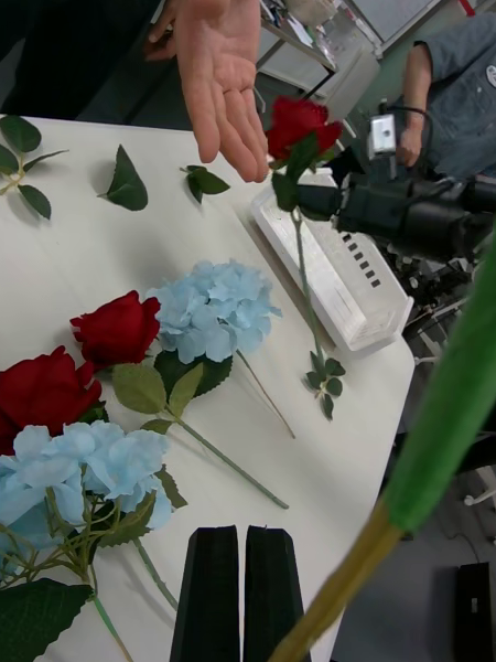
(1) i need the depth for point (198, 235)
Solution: 68.0cm
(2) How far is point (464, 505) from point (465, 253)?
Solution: 312.9cm
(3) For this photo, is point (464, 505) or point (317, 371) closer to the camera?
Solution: Point (317, 371)
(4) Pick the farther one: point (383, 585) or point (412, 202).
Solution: Point (383, 585)
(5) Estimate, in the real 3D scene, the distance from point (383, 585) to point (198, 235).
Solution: 192.5cm
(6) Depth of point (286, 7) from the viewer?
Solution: 246.4cm
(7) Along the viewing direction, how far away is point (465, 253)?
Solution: 46.3cm
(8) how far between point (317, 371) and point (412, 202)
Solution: 36.5cm
